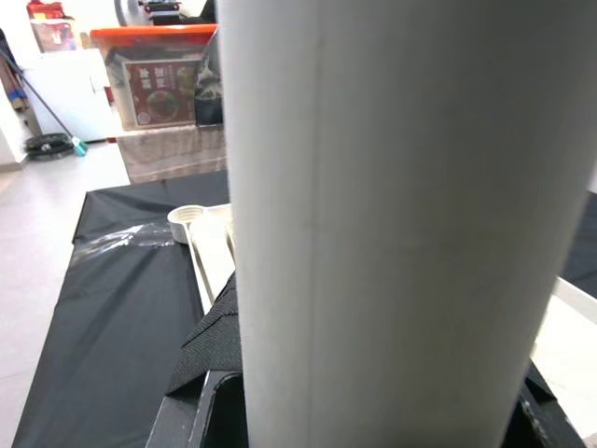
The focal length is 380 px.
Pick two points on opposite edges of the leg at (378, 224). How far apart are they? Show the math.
Real size ≈ 4.4 cm
Edge pixels: (234, 224), (577, 224)
Apparent size = 577 - 234 = 343 px
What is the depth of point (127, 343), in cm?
38.5
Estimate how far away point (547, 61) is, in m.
0.037
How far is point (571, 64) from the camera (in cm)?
3.7
